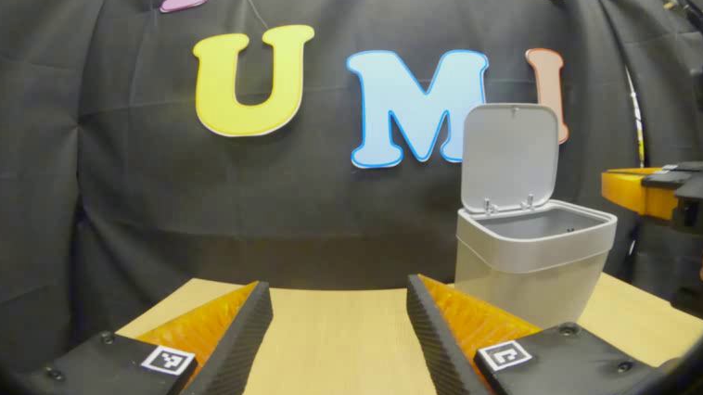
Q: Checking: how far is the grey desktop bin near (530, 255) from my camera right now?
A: 33.0cm
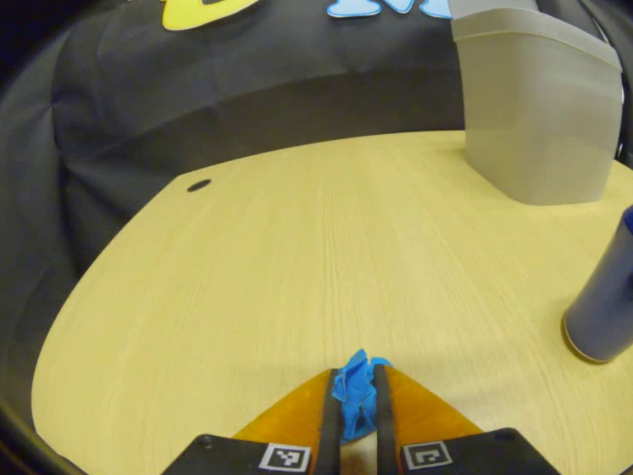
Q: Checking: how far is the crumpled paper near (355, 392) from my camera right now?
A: 10.6cm
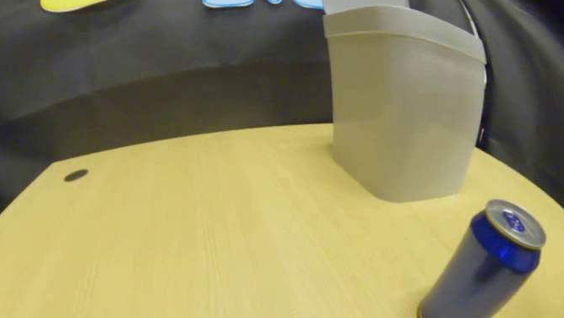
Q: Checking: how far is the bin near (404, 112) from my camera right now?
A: 31.9cm
